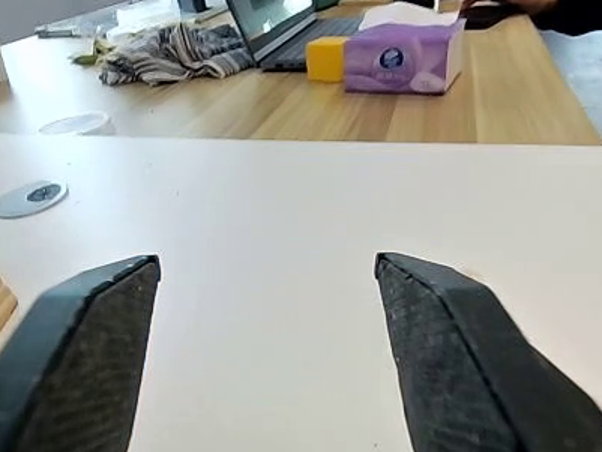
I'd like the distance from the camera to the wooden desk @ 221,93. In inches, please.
24.9 in
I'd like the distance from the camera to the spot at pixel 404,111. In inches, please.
20.0 in
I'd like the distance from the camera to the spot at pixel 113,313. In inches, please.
2.9 in
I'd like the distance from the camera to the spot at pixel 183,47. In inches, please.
29.4 in
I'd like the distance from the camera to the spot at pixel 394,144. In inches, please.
16.2 in
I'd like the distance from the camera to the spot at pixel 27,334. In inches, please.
2.4 in
